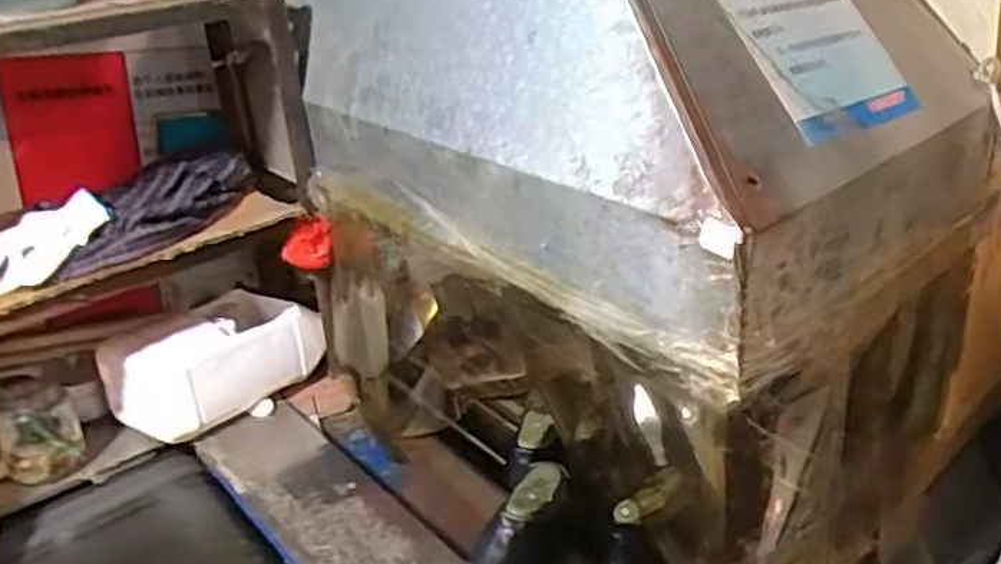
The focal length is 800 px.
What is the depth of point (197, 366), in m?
1.078
